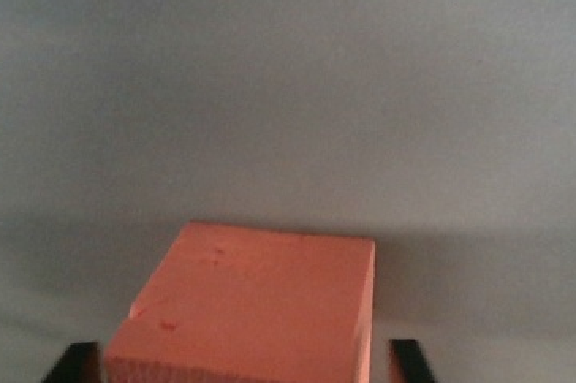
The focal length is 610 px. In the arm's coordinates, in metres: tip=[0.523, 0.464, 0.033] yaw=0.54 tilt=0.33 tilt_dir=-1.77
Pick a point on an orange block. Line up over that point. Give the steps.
Orange block: at (252, 328)
Going straight down, the gripper lands at: (245, 361)
Gap right in the image: about 0.006 m
Gap up in the image: about 0.022 m
Image right, in the arm's axes = (cos(yaw), sin(yaw)) = (cos(0.54), sin(0.54)) = (0.858, 0.514)
Image up, in the arm's axes = (-sin(yaw), cos(yaw)) = (-0.514, 0.858)
Move = gap right * image right + gap up * image up = 0.006 * (0.858, 0.514) + 0.022 * (-0.514, 0.858) = (-0.006, 0.022) m
Target = tip + move = (0.523, 0.464) + (-0.006, 0.022) = (0.517, 0.486) m
Length of the move = sqrt((-0.006)^2 + 0.022^2) = 0.023 m
Lined up to begin with (within 0.02 m)? 0.023 >= 0.02, so no
